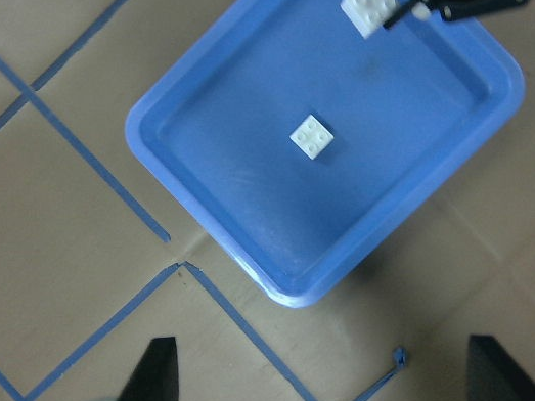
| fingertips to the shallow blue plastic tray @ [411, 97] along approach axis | 14 inches |
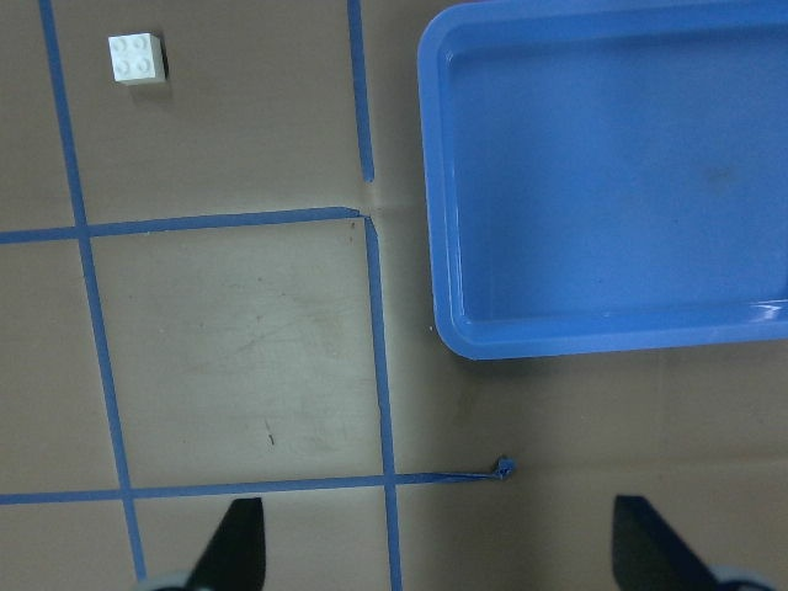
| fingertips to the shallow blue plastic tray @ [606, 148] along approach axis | 12 inches |
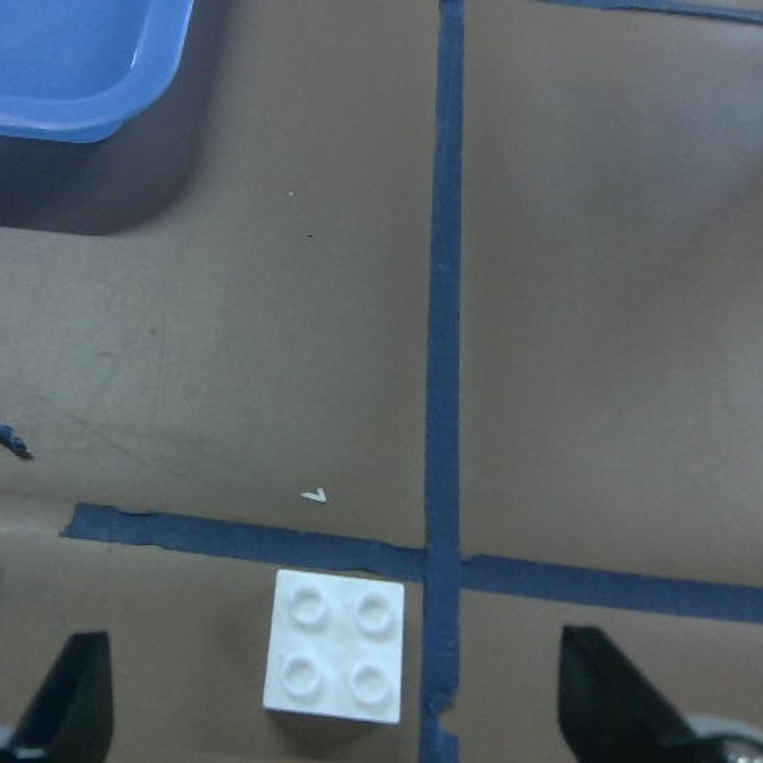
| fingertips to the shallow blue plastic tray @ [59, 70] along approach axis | 5 inches |
